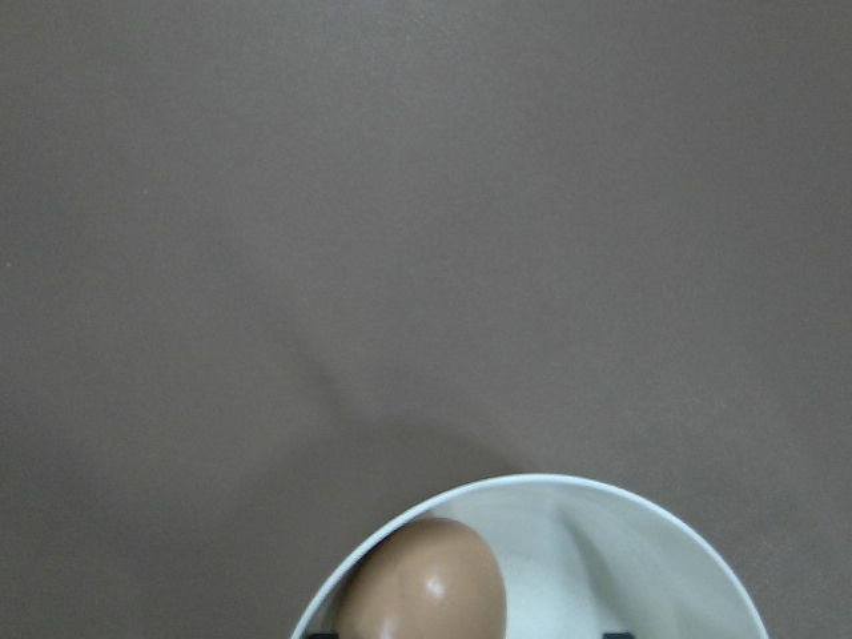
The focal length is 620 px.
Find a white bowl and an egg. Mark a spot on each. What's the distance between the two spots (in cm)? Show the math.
White bowl: pixel (595, 562), depth ≈ 18.3 cm
Egg: pixel (430, 582), depth ≈ 14.9 cm
Gap across the image ≈ 5.0 cm
Depth gap = 18.3 − 14.9 = 3.4 cm
Distance = √(gap across the image² + depth gap²) = √(5.0² + 3.4²) = 6.0 cm
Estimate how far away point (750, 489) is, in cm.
19.9
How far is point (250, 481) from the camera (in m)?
0.18
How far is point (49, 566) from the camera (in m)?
0.17
